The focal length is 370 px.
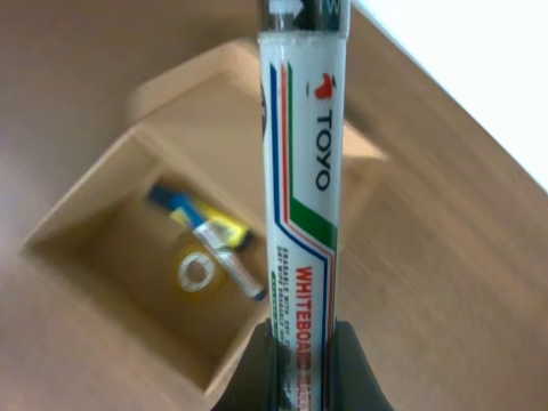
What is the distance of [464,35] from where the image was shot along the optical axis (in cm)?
37.7

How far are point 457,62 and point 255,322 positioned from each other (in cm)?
37.2

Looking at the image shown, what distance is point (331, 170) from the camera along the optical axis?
0.215 ft

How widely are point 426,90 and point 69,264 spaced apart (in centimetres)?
44.3

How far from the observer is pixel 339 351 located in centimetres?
7.4

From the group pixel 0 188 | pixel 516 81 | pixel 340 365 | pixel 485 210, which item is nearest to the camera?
pixel 340 365

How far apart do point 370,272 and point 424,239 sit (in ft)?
0.256

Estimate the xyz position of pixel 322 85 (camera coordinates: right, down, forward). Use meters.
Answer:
(0.008, -0.020, 0.060)

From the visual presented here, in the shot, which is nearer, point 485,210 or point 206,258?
point 206,258

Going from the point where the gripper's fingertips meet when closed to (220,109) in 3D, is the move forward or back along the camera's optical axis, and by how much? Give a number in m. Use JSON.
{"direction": "forward", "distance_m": 0.280}

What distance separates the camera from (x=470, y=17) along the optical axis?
35.6cm

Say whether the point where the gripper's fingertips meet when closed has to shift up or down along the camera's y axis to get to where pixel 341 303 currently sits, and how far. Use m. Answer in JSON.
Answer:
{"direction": "down", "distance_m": 0.075}

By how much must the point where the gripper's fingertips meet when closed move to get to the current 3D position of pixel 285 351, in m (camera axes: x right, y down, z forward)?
(-0.005, -0.003, -0.014)

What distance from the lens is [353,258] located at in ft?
1.381

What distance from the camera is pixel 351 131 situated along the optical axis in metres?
0.375

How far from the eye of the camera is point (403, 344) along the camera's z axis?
0.409m

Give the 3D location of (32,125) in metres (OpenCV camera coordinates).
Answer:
(-0.261, -0.088, 0.423)

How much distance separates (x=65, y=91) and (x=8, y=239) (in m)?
0.169

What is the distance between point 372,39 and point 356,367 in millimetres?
478

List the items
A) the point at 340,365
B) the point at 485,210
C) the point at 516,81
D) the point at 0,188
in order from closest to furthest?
the point at 340,365 < the point at 516,81 < the point at 0,188 < the point at 485,210

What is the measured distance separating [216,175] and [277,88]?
0.901 ft

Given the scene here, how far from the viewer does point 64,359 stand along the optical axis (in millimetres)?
390

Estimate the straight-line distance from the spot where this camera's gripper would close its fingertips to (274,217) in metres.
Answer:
0.042

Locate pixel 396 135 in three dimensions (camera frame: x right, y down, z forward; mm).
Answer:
(152, -87, 447)

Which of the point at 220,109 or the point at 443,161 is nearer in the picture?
the point at 220,109

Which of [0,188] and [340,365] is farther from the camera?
[0,188]

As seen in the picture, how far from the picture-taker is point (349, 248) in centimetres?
42.2
